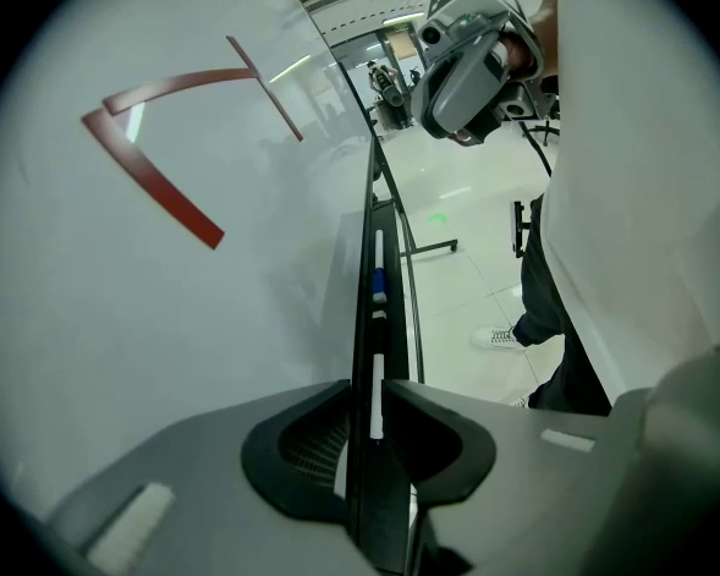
- Depth reading at the spot at x=432, y=405 in centimeters?
- about 6.8 centimeters
- Estimate the camera's range to the spot at x=423, y=192. [centimeters]
- about 182.1 centimeters
- Depth comparison between the spot at x=333, y=368 and the spot at x=413, y=214: which is farther?
- the spot at x=413, y=214
